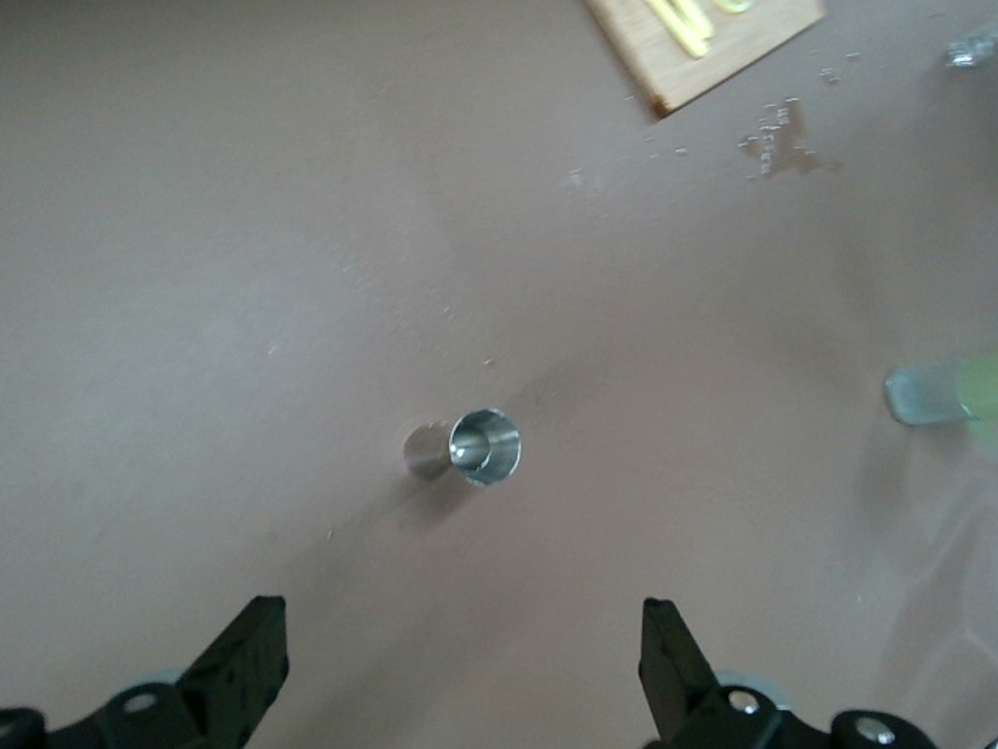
To line the gripper up with the small metal jigger at (490, 428), it should move 0.1 centimeters right and 1.2 centimeters up.
Looking down the gripper's axis, the fingertips are behind the small metal jigger at (490, 428) by 22.6 centimeters.
